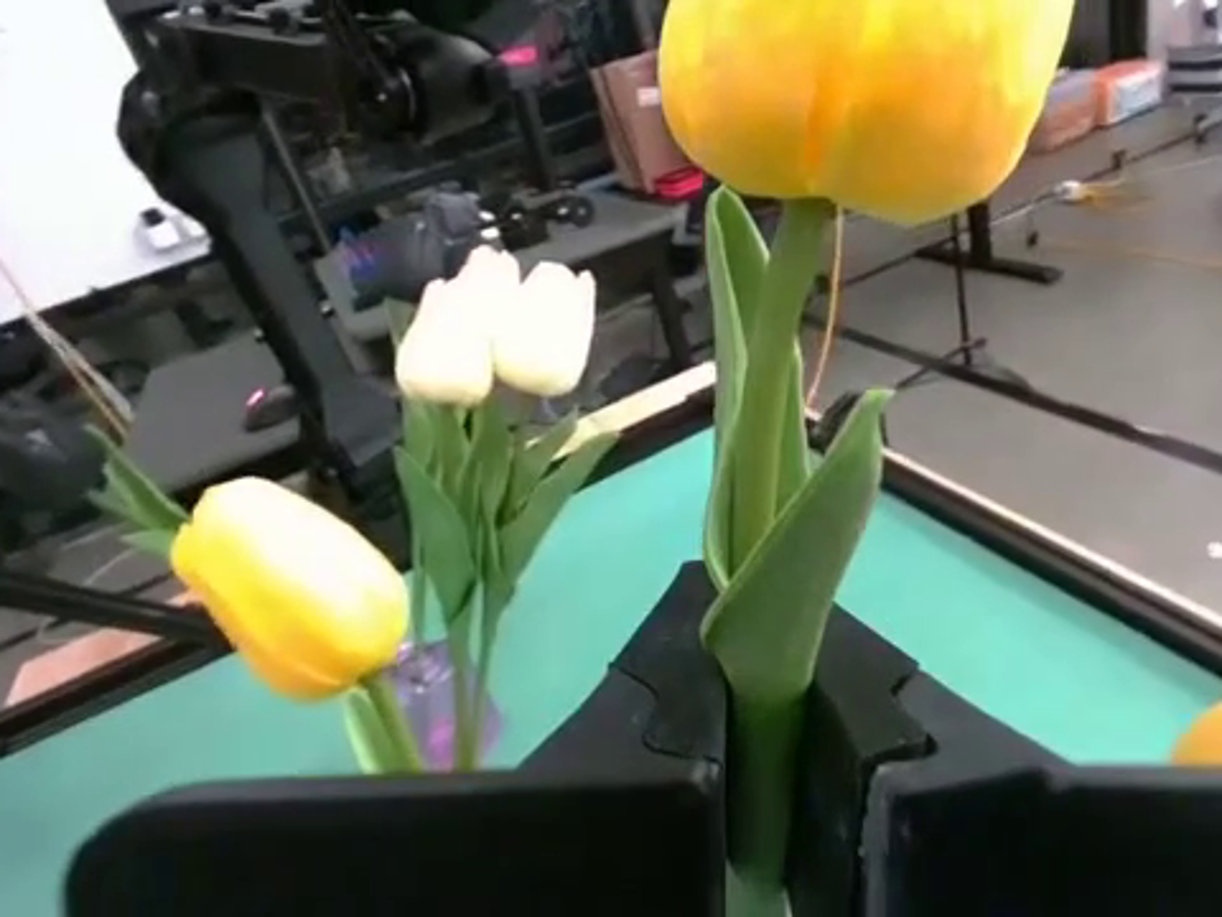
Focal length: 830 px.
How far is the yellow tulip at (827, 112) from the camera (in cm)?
8.3
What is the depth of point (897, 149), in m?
0.080
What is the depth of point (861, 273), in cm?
369.9
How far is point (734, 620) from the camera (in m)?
0.077
